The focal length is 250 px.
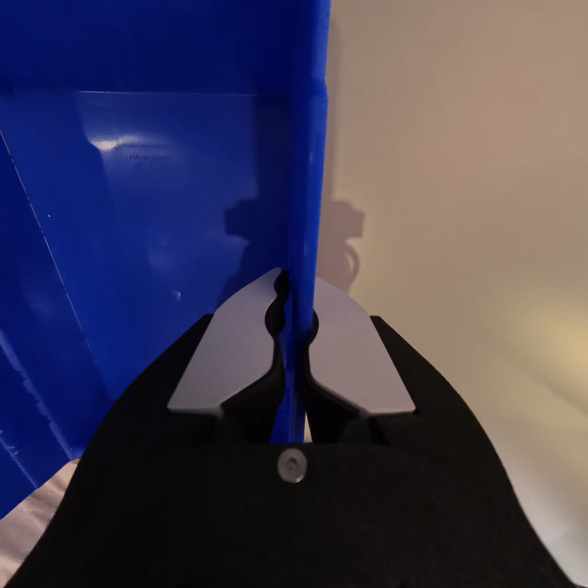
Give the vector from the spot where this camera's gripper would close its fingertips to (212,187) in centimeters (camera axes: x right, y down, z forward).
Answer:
(-5.3, -6.0, 2.0)

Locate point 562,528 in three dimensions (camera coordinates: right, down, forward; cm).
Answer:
(36.0, 31.4, 33.1)

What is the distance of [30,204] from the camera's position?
17.0cm

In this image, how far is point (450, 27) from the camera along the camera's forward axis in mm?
127

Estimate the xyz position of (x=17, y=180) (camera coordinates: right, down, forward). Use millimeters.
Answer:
(-182, -74, 162)

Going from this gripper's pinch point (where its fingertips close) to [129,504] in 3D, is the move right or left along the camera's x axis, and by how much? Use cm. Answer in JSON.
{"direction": "left", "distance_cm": 2.8}

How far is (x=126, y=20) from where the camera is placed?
3.71 inches

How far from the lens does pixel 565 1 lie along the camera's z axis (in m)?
0.12

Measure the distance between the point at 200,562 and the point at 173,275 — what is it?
181 millimetres

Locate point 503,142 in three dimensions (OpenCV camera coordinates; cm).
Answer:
(12.4, -9.0, 14.7)

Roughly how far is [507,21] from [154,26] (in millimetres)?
168

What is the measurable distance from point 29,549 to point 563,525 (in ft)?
2.23

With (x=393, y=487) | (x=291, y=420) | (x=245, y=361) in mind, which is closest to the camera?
(x=393, y=487)

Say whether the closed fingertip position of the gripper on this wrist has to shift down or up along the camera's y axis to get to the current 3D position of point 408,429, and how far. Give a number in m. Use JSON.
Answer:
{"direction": "down", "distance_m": 0.042}

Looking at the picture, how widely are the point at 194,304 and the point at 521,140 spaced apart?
244 mm

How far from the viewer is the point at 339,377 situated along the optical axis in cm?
7.1

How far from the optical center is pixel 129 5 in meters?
0.09

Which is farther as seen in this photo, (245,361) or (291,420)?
(291,420)

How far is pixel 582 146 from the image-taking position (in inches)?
5.73

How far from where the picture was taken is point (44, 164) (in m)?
0.16

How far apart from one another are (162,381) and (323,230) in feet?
0.46

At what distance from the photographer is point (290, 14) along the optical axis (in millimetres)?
84

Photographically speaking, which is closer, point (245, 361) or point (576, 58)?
point (245, 361)

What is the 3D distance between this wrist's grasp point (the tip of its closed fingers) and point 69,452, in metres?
0.25

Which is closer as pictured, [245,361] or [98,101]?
[245,361]

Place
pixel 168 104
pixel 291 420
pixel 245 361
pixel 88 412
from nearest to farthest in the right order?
pixel 245 361
pixel 291 420
pixel 168 104
pixel 88 412

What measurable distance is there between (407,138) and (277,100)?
0.261ft
